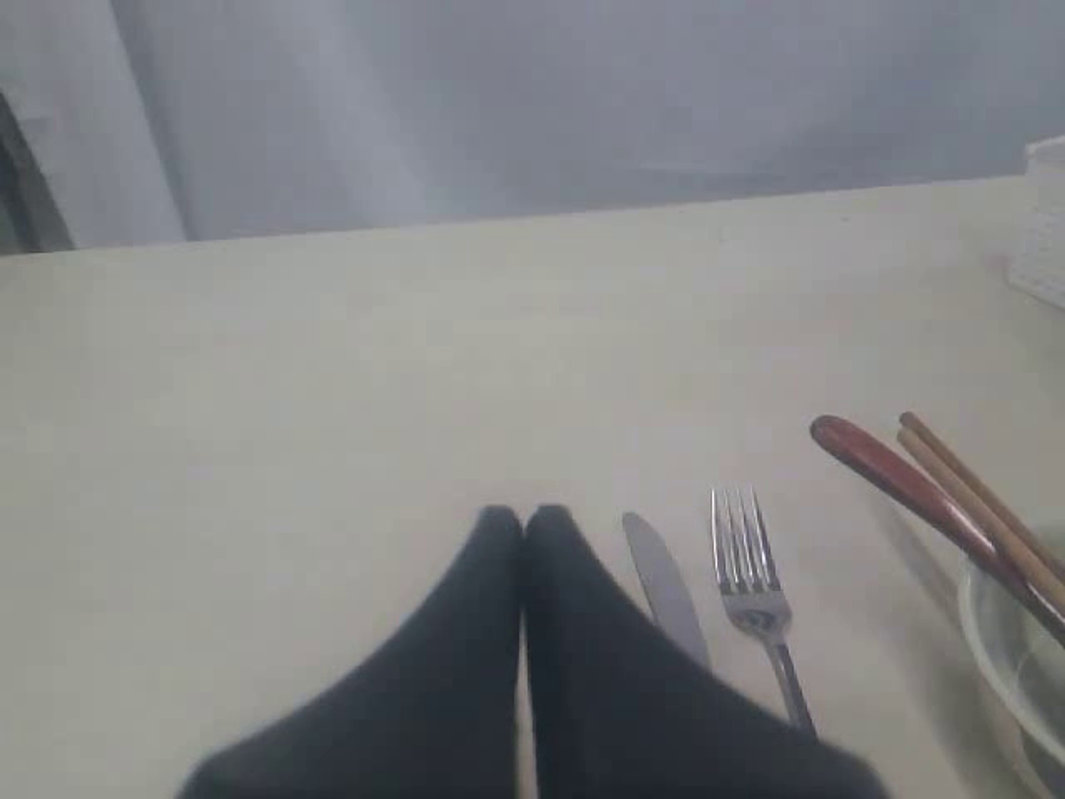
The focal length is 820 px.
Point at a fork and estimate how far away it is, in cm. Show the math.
Location: (752, 595)
Opposite edges: (730, 622), (788, 605)
Span in the image = √((788 − 730)² + (622 − 605)²) = 60 px
Physical span ≈ 2.5 cm
Distance from the camera = focal length × physical span ÷ span in the image = 820 × 2.5 ÷ 60 = 34.2 cm
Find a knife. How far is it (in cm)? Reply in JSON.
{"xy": [656, 566], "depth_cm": 36.0}
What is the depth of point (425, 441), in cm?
44.4
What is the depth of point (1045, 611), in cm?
25.3
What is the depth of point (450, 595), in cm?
8.7
